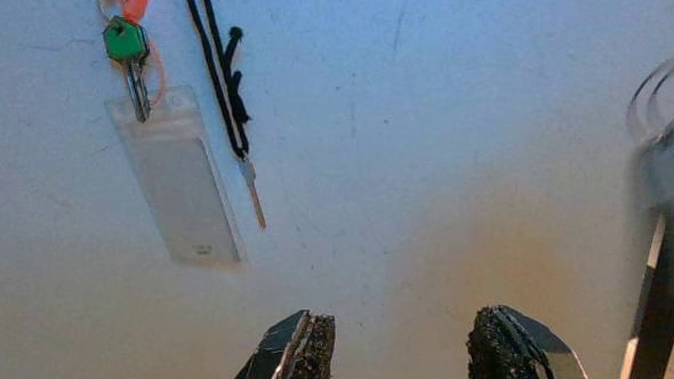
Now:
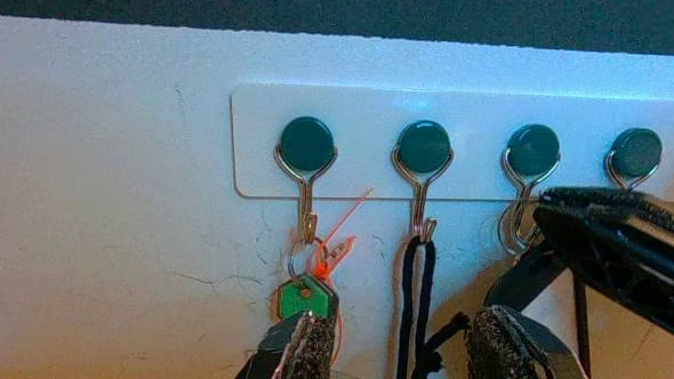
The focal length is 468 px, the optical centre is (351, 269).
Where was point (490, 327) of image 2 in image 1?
on the gripper
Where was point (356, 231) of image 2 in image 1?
out of view
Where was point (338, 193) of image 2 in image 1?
out of view
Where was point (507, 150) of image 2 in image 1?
out of view
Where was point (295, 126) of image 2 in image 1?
out of view
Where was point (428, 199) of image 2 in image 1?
out of view
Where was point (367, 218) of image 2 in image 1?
out of view
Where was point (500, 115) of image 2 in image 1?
out of view
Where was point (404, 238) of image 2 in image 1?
out of view
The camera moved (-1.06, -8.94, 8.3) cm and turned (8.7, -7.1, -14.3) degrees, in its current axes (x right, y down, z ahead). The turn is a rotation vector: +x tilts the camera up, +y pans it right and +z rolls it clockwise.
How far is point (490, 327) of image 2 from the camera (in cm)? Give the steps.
In image 1: it moves with the camera, so can't triangulate
Estimated depth ≈ 9.8 cm
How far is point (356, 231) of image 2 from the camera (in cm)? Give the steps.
In image 1: out of view, so can't triangulate
Estimated depth ≈ 13.8 cm
